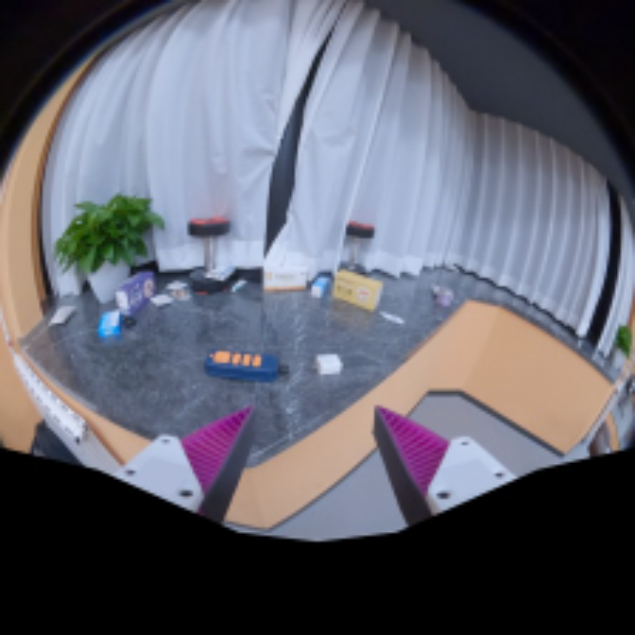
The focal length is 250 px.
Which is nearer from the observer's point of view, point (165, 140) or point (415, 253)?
point (165, 140)

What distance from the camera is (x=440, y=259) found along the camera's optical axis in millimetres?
1722

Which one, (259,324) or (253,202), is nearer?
(259,324)

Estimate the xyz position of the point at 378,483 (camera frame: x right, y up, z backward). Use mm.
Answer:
(329, -906, -1093)

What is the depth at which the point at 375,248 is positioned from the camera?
1.241 m

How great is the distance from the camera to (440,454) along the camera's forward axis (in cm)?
8.9

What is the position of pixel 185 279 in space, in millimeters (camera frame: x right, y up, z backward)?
(-567, 160, -951)

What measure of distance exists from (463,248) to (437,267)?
394 mm

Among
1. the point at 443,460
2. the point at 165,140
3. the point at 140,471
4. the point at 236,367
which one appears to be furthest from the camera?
the point at 165,140

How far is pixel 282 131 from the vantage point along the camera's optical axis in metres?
0.709

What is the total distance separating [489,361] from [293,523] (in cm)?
168.3

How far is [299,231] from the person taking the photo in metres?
0.941

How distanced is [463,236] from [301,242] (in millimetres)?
1589

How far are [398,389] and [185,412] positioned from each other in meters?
0.845

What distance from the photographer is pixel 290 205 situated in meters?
0.897

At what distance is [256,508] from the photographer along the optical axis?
0.598 m

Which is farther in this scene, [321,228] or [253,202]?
[321,228]

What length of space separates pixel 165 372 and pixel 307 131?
35.77 inches

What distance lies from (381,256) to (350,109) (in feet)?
2.620

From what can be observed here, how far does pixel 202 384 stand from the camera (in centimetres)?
48.7

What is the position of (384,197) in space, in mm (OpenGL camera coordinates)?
(319, 575, -1067)

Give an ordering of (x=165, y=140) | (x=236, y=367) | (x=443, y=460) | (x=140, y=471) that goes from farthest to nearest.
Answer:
(x=165, y=140) → (x=236, y=367) → (x=443, y=460) → (x=140, y=471)

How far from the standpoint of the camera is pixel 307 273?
1.013m
